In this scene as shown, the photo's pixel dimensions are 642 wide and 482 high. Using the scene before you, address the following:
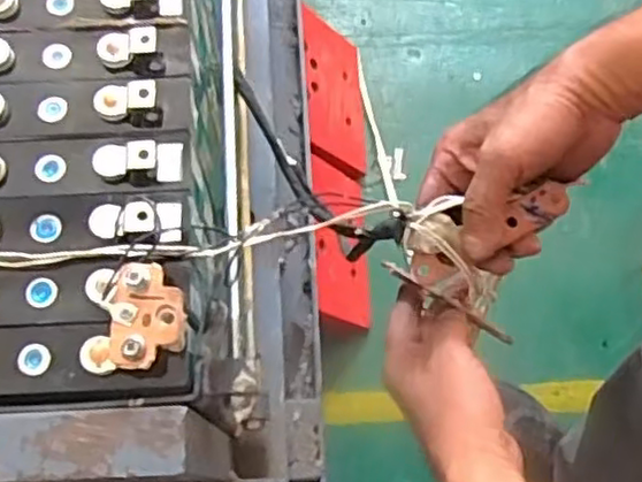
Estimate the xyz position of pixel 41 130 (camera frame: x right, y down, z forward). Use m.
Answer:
(-0.136, -0.054, 0.374)

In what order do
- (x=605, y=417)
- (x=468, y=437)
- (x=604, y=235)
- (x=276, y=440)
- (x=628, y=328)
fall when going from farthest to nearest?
(x=604, y=235) > (x=628, y=328) > (x=605, y=417) > (x=276, y=440) > (x=468, y=437)

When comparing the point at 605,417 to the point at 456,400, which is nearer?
the point at 456,400

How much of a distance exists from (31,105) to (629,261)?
1.333 m

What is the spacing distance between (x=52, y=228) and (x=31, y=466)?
10.7 centimetres

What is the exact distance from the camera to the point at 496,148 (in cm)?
44.0

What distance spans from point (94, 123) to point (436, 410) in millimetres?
259

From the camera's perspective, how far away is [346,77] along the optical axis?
1.439 m

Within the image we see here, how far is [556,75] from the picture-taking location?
0.444 m

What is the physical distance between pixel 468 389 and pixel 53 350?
0.247 metres

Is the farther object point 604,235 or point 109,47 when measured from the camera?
point 604,235

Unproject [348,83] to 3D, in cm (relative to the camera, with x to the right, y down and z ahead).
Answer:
(5.0, -29.1, 143.2)

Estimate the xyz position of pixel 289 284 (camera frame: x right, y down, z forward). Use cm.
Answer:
(-2.7, 3.7, 64.7)

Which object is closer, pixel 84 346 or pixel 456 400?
pixel 84 346

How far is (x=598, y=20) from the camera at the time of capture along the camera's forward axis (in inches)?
62.82

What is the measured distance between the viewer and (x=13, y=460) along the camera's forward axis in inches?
12.76

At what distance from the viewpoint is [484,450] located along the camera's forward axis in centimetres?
44.3

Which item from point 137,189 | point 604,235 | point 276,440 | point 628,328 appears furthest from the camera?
point 604,235

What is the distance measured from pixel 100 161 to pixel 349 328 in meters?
0.963

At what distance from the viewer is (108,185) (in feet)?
1.196

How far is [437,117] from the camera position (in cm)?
150.4

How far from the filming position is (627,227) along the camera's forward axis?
149.2 cm

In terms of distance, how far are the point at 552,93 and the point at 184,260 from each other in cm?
23.0
